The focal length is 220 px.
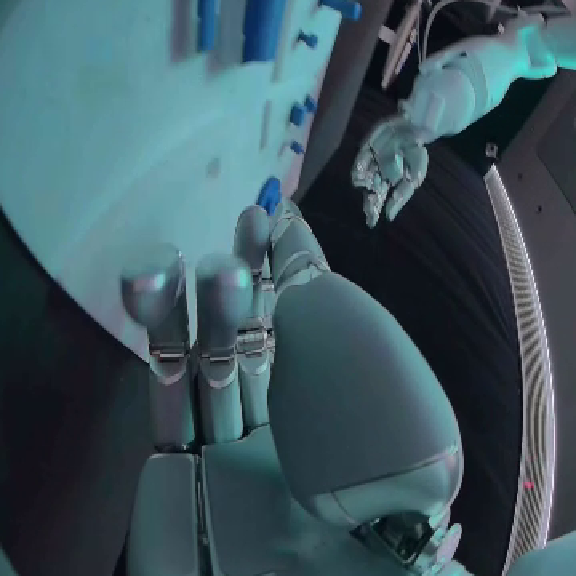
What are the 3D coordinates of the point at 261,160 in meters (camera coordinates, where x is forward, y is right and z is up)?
(0.258, -0.036, 0.130)

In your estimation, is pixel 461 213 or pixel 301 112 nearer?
pixel 301 112

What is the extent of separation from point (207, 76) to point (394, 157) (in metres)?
0.33

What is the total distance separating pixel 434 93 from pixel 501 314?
1718 millimetres

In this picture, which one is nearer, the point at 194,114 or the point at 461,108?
the point at 194,114

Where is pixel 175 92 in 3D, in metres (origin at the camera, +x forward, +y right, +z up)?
(0.102, -0.071, 0.094)

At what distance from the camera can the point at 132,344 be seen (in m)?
0.17

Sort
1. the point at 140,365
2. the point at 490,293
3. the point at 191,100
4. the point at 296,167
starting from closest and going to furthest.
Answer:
the point at 191,100 < the point at 140,365 < the point at 296,167 < the point at 490,293

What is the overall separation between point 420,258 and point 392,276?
26.2 centimetres

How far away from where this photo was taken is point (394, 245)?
1.02 meters

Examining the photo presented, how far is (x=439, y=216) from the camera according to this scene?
126.7cm

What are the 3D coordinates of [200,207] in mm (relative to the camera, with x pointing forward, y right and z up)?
(188, -82, 60)

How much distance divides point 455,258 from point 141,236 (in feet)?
5.20

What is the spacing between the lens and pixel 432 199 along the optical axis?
51.99 inches

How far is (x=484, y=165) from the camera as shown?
1.99 meters

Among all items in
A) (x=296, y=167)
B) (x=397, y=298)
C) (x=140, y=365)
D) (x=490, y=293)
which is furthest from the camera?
(x=490, y=293)

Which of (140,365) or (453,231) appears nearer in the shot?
(140,365)

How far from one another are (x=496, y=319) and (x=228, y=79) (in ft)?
6.06

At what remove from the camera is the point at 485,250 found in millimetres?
1352

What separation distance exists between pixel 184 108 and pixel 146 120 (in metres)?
0.03

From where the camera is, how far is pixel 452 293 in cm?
102.9

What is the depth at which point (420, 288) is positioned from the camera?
38.25 inches

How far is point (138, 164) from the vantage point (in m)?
0.10
